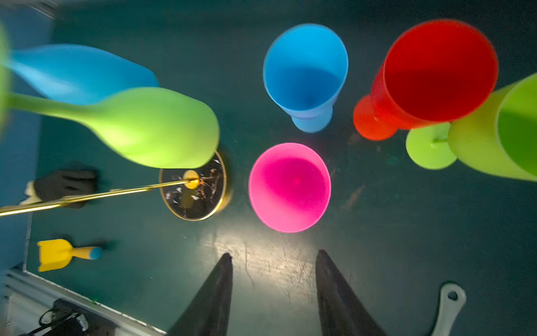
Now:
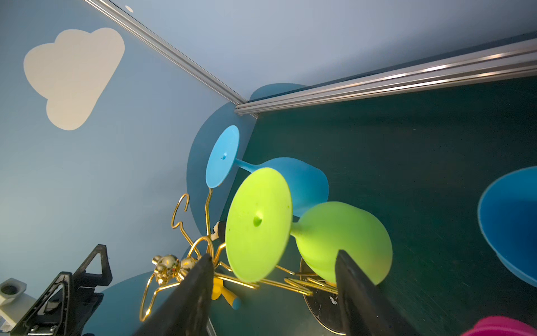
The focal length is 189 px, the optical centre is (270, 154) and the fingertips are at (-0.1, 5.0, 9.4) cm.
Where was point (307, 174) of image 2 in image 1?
[119, 66]
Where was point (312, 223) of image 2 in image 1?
[110, 105]
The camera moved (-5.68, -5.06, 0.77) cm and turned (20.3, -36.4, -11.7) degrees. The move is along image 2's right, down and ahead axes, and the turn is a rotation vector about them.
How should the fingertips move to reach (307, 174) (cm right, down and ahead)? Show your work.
Match in image 1: (119, 66)
Lens distortion: small, but non-square pixels can throw off triangulation
Depth by eye ≈ 28.9 cm
Right of the camera ≈ 5.7 cm
Down from the camera ≈ 2.9 cm
From the fingertips = (right, down, depth) - fingertips = (5.7, 2.9, 28.9) - (-0.1, 5.0, 9.4) = (5.8, -2.1, 19.5) cm
Would the fingertips close on that exact spot? no
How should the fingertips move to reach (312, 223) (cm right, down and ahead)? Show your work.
Match in image 1: (110, 105)
Lens distortion: small, but non-square pixels can throw off triangulation
Depth by eye ≈ 17.9 cm
Right of the camera ≈ 4.1 cm
Down from the camera ≈ 6.1 cm
From the fingertips = (right, down, depth) - fingertips = (4.1, 6.1, 17.9) - (-0.1, 5.0, 9.4) = (4.2, 1.1, 8.5) cm
Would the fingertips close on that exact spot? no
